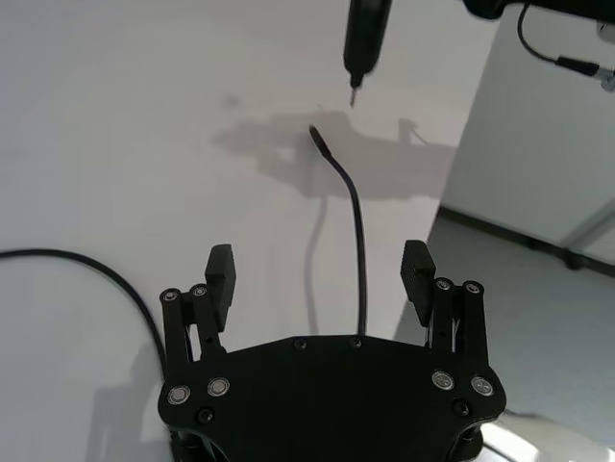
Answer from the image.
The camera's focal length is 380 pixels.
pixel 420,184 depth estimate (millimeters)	379
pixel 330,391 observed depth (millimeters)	105
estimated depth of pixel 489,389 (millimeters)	105
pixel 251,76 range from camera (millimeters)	485
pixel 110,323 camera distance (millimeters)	249
